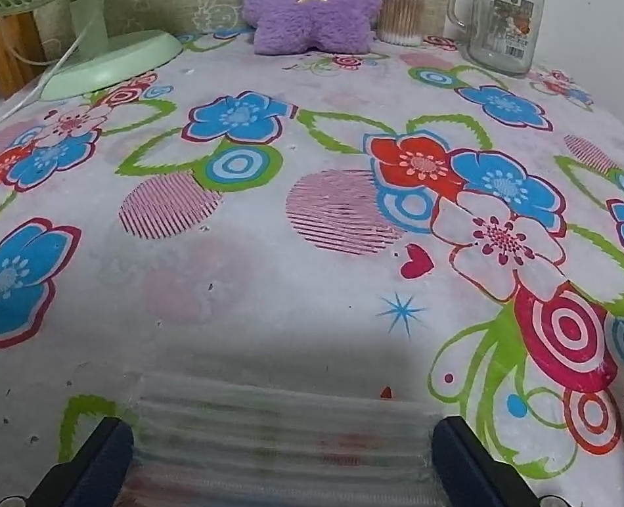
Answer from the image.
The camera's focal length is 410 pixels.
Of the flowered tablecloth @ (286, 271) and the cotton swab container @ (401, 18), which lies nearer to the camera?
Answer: The flowered tablecloth.
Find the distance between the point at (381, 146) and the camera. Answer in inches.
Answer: 9.1 in.
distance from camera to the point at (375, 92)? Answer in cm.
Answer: 29.5 cm.
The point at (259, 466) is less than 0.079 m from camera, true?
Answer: No.
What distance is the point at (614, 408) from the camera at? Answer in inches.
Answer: 4.5 in.
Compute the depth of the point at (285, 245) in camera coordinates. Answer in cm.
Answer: 17.0 cm.
